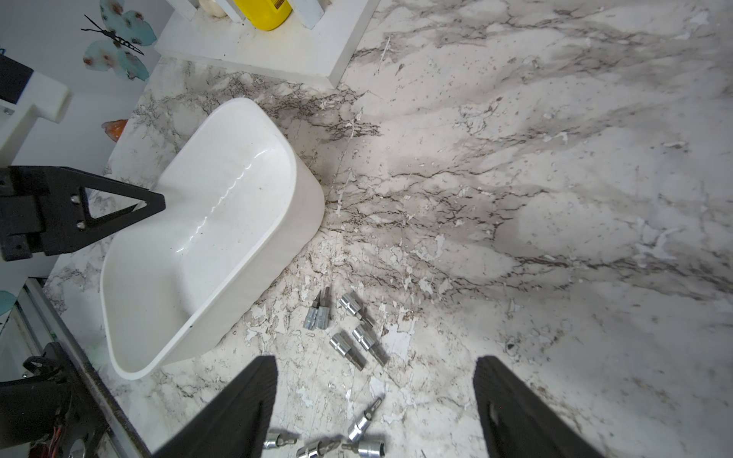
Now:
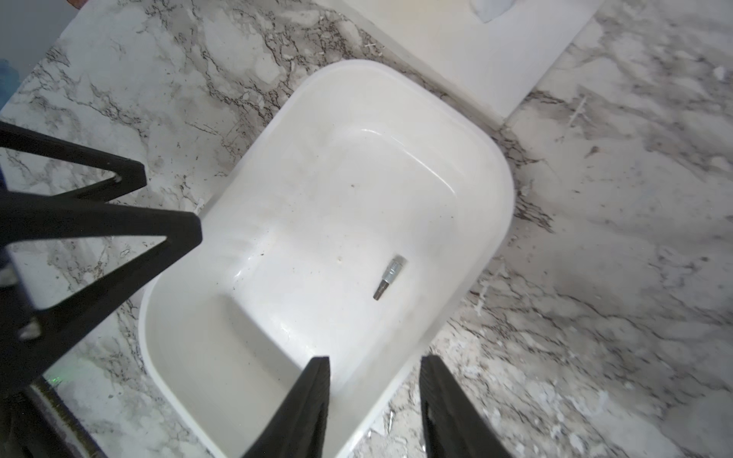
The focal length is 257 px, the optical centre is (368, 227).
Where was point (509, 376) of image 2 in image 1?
[366, 252]
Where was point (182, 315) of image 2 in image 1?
[147, 278]
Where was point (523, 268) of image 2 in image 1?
[364, 169]
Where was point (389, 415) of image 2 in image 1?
[287, 315]
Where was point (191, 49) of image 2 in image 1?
[167, 132]
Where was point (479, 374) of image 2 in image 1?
[344, 260]
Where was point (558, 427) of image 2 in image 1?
[409, 279]
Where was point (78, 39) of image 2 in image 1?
[116, 157]
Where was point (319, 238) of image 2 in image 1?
[235, 208]
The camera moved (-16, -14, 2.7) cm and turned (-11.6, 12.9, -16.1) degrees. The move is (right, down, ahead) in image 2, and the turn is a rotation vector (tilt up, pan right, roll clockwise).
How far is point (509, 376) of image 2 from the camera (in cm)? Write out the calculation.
Same point in image 1: (366, 252)
Lens distortion: small, but non-square pixels can throw off triangulation
Depth ≈ 19.7 cm
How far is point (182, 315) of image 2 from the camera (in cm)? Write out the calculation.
Same point in image 1: (147, 278)
Lens distortion: small
Without the rotation = (147, 278) rotated by (11.6, -12.9, 16.1) degrees = (19, 142)
Parallax in y = 142 - 315 = -173 px
Pixels from centre = 142 - 227 = -85 px
Depth = (focal length * move down - pixels from centre * move ahead) / parallax = (257 * (-14) - (-85) * 2.7) / (-173) = (-3598 - (-229.5)) / (-173) = -3368.5 / (-173) = 19.5 cm
